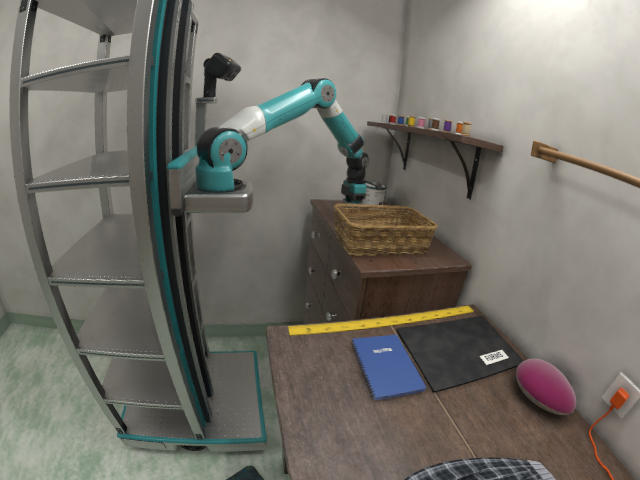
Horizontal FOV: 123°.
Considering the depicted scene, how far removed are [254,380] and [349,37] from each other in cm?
172.0

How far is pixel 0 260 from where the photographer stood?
1.141 meters

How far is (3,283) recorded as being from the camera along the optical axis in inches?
47.12

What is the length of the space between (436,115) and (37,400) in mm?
2454

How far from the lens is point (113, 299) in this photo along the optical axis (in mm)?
923

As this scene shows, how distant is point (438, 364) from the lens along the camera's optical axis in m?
0.644

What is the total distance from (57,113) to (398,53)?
1787 mm

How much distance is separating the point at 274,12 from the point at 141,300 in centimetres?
136.3

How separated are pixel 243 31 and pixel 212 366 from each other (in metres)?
1.616

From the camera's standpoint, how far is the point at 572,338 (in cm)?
52.5

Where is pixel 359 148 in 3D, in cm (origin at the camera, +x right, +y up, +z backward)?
(13.9, 32.1, -100.4)

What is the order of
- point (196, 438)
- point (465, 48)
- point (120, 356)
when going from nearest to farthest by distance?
1. point (120, 356)
2. point (465, 48)
3. point (196, 438)

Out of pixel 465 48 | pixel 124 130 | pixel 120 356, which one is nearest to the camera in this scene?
pixel 120 356

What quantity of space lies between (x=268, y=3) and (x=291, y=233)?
117.9cm

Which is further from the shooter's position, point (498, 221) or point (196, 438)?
point (196, 438)

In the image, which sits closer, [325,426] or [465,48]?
[325,426]

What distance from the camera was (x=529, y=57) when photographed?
59.5cm

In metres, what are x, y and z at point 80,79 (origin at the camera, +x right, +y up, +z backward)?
(-0.577, 0.386, -0.475)

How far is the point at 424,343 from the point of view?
0.715 metres

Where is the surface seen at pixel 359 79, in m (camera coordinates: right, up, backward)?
(0.194, 0.789, -1.307)

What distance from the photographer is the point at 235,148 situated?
0.680m

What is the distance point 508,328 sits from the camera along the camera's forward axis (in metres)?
0.753

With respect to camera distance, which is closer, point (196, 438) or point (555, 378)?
point (555, 378)
